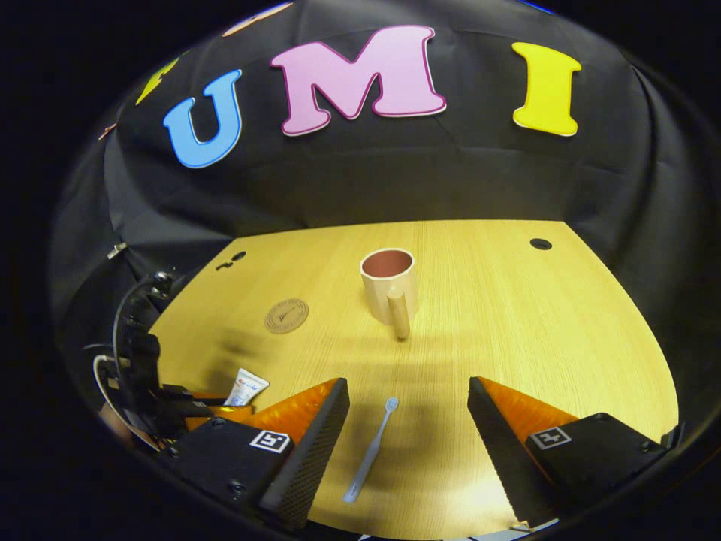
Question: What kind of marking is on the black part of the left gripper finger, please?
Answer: A square black-and-white tag.

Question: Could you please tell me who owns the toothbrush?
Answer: Sorry, the photo can't show that.

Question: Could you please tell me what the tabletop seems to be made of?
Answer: The tabletop seems to be made of light wood or a wood-look laminate.

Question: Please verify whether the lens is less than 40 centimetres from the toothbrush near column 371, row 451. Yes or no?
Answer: Yes

